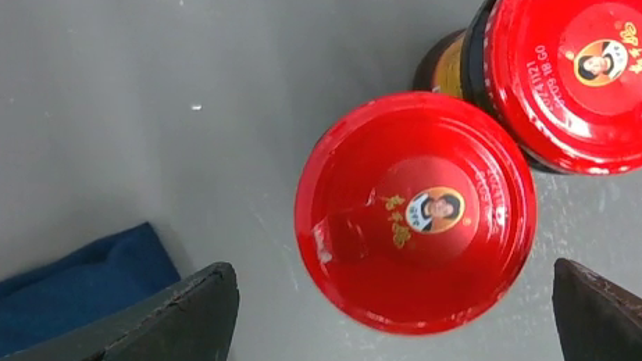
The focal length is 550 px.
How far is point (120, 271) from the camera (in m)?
0.240
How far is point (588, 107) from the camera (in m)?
0.146
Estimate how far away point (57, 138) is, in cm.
25.3
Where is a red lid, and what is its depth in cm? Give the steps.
Pixel: (417, 203)
Opposite edges: (329, 298), (500, 128)
Size in pixels = sqrt((500 - 329)^2 + (298 - 128)^2) = 241 px
Actual size: about 6.4 cm
Distance = focal length * actual size / size in pixels = 550 * 6.4 / 241 = 14.6 cm
